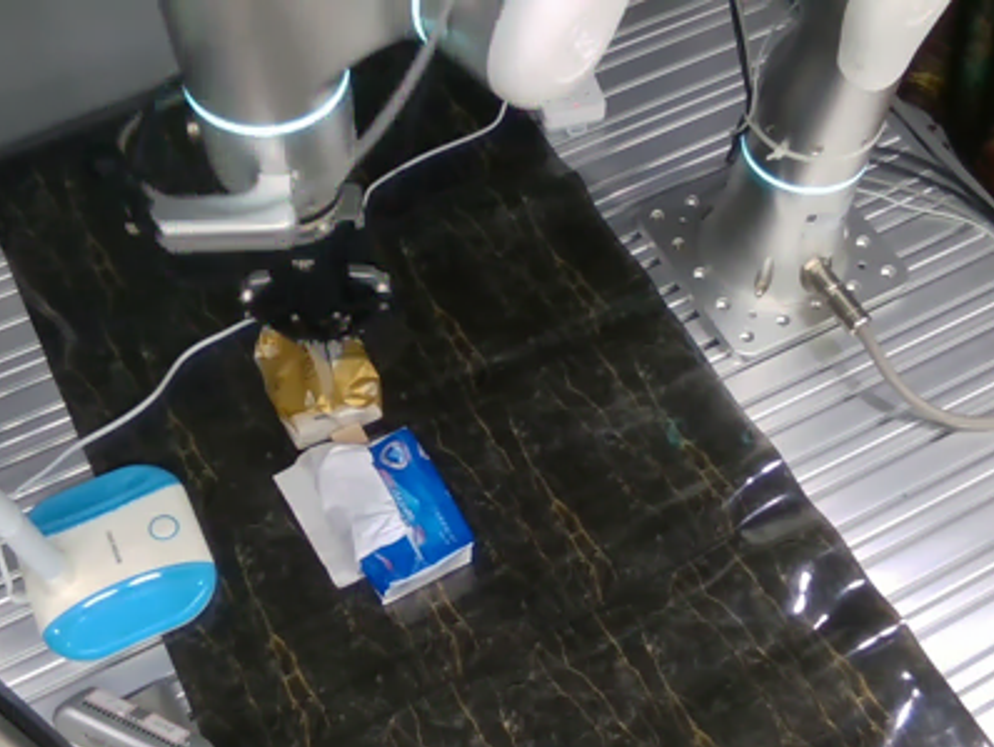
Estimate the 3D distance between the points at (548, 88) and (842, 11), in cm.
37.5
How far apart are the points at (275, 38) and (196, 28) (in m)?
0.042
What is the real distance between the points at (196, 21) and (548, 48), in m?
0.188
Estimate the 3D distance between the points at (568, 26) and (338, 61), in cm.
14.5
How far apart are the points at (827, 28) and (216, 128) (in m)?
0.514
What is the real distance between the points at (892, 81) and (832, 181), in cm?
11.4
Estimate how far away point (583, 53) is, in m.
0.653
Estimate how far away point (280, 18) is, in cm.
61.5
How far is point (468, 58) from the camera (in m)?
0.646
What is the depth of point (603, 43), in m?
0.662
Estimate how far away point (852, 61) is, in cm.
94.7
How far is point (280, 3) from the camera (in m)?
0.607
